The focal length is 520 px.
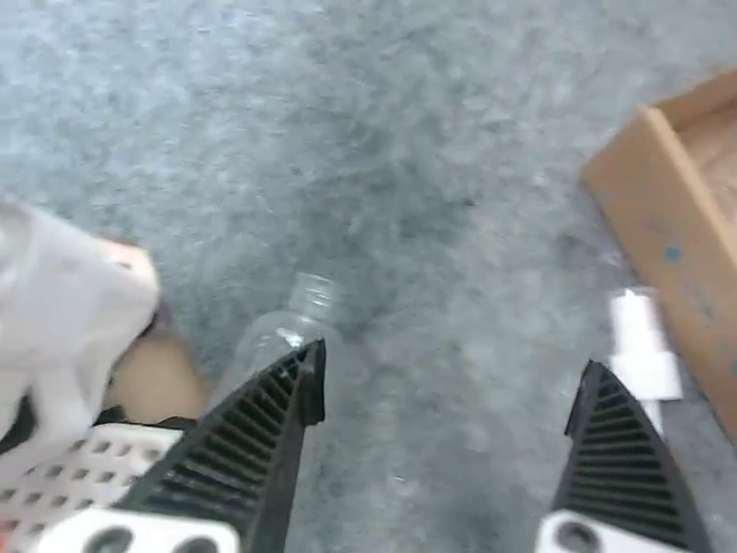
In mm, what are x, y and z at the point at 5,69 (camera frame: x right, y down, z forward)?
(-170, -94, 233)

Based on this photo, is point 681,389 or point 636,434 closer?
point 636,434

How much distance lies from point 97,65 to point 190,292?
11.5 cm

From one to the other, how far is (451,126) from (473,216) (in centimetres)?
4.2

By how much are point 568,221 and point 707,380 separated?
0.269 ft

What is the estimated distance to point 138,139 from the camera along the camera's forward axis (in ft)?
0.745

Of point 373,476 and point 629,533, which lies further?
point 373,476

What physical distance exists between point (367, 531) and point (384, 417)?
4.2cm

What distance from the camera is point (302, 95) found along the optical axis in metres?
0.232

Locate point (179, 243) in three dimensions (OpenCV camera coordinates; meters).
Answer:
(-0.084, -0.014, 0.217)

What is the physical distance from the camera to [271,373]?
12.0 centimetres

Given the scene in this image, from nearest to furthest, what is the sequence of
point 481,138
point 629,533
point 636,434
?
point 629,533
point 636,434
point 481,138

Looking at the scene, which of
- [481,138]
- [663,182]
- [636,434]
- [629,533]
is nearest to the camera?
[629,533]

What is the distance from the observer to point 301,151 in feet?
0.743

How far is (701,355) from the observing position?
20.0 cm

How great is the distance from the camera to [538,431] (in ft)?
0.669

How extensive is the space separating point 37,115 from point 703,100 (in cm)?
28.1

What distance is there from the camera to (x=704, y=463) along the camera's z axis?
20.3cm

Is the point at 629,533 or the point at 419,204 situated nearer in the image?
the point at 629,533

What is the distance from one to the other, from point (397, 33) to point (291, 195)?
9.1 cm

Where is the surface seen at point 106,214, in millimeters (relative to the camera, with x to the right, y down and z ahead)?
(-115, -27, 219)

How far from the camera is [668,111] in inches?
7.76

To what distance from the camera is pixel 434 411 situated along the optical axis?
205 millimetres
